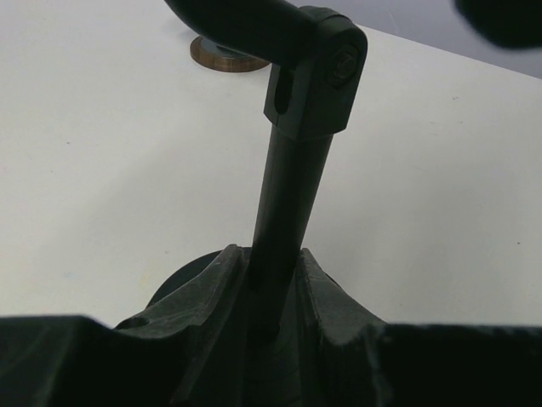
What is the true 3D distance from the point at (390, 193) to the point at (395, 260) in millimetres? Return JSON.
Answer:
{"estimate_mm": 63}
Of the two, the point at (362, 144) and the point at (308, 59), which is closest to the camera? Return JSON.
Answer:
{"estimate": "point at (308, 59)"}
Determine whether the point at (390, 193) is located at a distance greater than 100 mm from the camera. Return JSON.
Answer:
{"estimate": true}
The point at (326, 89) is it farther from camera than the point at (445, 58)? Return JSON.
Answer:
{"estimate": false}
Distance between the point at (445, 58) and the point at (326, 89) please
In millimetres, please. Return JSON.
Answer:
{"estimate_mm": 452}
